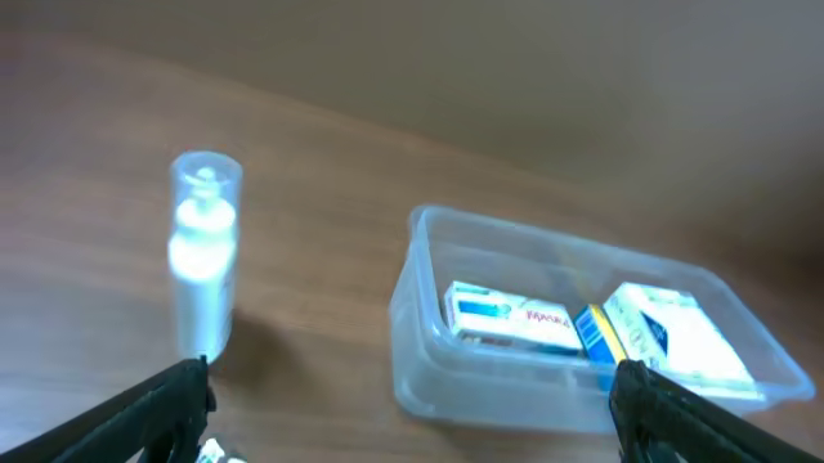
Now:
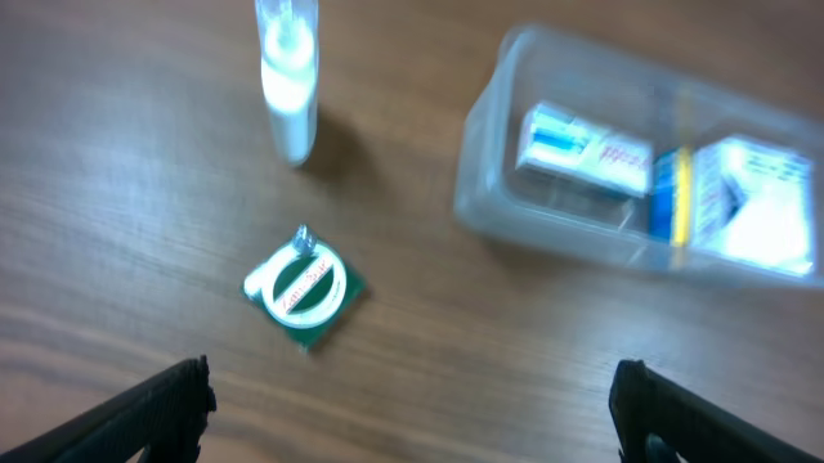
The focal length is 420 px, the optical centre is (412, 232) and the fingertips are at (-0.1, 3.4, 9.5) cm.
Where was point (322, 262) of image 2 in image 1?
out of view
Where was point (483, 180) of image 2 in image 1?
[424, 340]
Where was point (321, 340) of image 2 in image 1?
out of view
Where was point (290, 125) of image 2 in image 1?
[200, 295]
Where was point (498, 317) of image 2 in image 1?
out of view
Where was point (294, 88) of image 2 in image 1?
[209, 254]
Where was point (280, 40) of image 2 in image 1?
[196, 205]
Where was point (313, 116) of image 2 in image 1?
[229, 298]
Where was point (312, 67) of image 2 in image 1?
[230, 234]
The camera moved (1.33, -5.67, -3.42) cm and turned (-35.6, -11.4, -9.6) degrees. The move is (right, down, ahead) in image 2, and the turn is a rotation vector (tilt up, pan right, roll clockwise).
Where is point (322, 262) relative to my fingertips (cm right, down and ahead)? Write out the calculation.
Match in image 1: out of view, so can't triangulate
Depth ≈ 28.4 cm
Right of the camera = (x - centre x) × depth / focal length = (322 - 412) × 28.4 / 420 = -6.1 cm
Down from the camera = (y - centre y) × depth / focal length = (262 - 232) × 28.4 / 420 = 2.0 cm
Offset = (right, down, depth) - fingertips = (-6.1, 2.0, 28.4) - (-0.1, 3.4, 9.5) = (-6.0, -1.4, 18.9) cm
Between the fingers? no
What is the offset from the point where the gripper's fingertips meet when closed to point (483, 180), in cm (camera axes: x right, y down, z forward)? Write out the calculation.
Match in image 1: (424, 340)
Lens distortion: small
With the camera's turn undone = (424, 340) rotated by (35.6, 11.4, 9.6) degrees = (518, 77)
Parallax in y = 77 - 180 = -103 px
Pixels from centre = 77 - 232 = -155 px
Depth = (focal length × move down - pixels from centre × move ahead) / parallax = (420 × (-5.67) - (-155) × (-3.42)) / (-103) = (-2381.4 - 530.1) / (-103) = -2911.5 / (-103) = 28.3 cm
Right of the camera = (x - centre x) × depth / focal length = (483 - 412) × 28.3 / 420 = 4.8 cm
Down from the camera = (y - centre y) × depth / focal length = (180 - 232) × 28.3 / 420 = -3.5 cm
Offset = (right, down, depth) - fingertips = (4.8, -3.5, 28.3) - (-0.1, 3.4, 9.5) = (4.9, -6.9, 18.8) cm
Between the fingers? no
